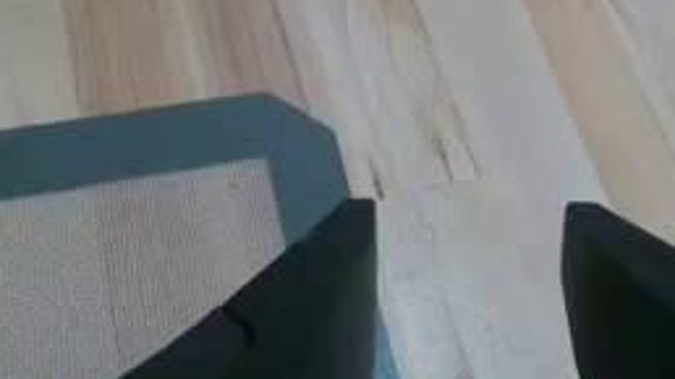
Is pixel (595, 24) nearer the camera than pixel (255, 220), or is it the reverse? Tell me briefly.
Pretty sure it's pixel (255, 220).
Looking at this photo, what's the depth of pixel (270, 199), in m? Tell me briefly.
About 0.290 m from the camera.
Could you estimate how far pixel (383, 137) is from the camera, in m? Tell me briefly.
Close to 0.304 m.
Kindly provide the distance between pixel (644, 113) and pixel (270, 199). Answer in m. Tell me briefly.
Around 0.148 m, point to point.
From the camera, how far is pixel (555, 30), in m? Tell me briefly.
Estimated at 0.331 m.
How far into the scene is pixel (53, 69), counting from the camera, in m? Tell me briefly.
The camera is 0.300 m from pixel (53, 69).
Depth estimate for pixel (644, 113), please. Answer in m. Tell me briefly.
I'd estimate 0.321 m.
